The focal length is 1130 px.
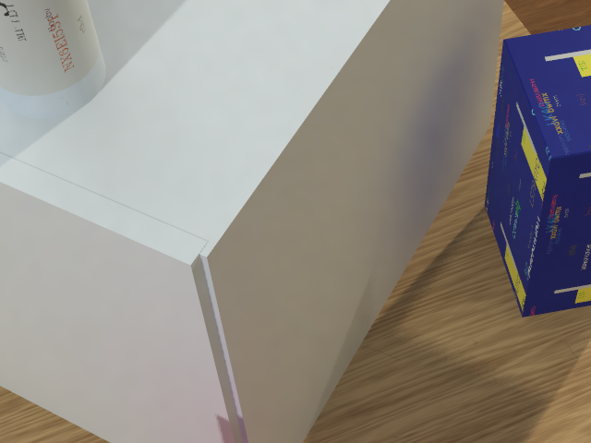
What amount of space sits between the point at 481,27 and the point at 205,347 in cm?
30.4

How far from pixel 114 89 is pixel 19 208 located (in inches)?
2.69

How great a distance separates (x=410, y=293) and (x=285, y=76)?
0.267 metres

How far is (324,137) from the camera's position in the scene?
1.697ft

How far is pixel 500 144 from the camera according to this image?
696 millimetres

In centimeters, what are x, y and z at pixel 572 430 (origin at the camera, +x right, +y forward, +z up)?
(16.4, 66.8, -12.4)

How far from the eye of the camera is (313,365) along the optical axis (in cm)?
63.6

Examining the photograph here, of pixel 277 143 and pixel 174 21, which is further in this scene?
pixel 174 21

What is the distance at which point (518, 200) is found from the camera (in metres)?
0.673

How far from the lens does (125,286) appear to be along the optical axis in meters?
0.493

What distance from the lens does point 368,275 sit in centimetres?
67.0

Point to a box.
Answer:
[568,167]

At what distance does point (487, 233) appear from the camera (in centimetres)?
75.7

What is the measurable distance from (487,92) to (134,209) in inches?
14.66

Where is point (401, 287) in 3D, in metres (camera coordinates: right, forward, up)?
(0.069, 0.736, -0.043)

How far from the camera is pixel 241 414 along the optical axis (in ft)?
1.826
